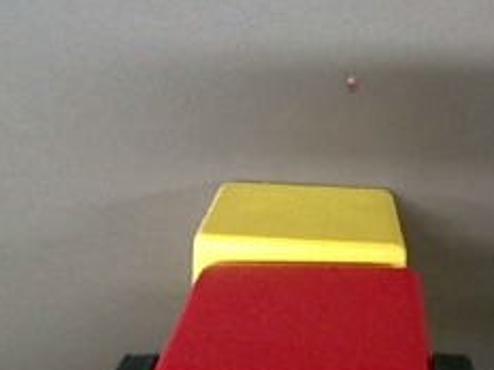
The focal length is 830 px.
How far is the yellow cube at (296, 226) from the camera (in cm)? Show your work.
Physical span ≈ 5.1 cm
Opposite edges: (197, 234), (398, 218)
Apparent span = √((398 - 197)² + (234 - 218)²) = 202 px
Distance = focal length × physical span / apparent span = 830 × 5.1 / 202 = 21.0 cm
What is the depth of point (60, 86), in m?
0.231
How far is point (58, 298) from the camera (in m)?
0.241
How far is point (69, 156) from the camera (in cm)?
23.4
